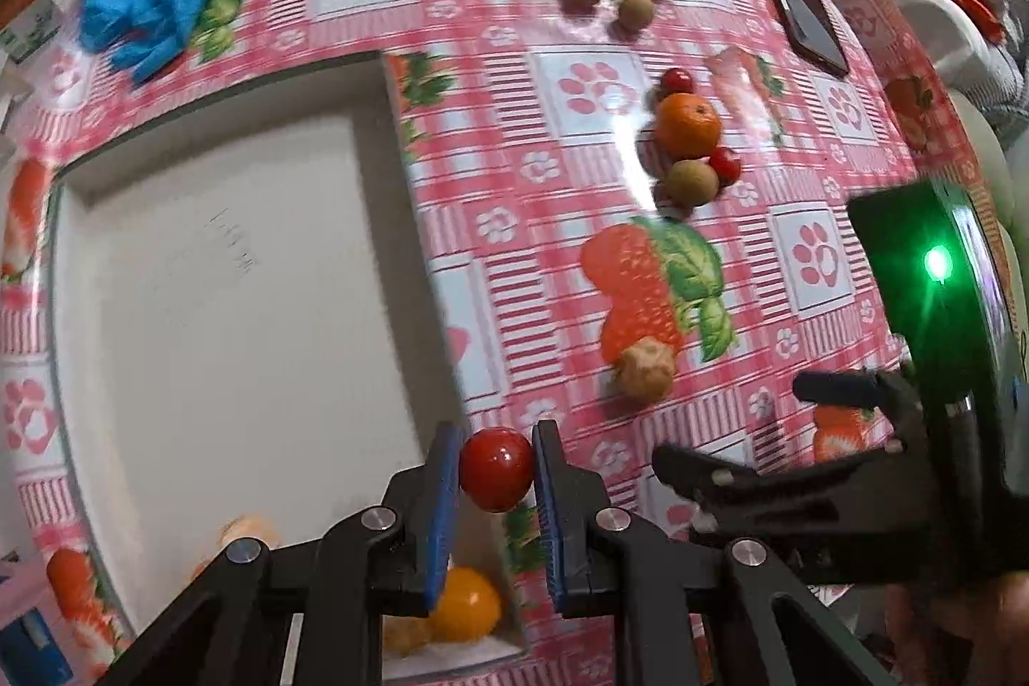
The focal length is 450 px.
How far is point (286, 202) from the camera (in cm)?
20.0
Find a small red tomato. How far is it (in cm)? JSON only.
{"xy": [497, 469], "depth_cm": 11.1}
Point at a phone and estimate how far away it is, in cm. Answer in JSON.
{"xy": [801, 11], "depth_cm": 27.5}
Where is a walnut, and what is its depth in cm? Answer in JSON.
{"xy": [646, 370], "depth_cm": 19.2}
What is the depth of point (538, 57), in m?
0.233
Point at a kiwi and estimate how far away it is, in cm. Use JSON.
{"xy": [692, 182], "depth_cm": 21.2}
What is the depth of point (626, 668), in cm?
4.5
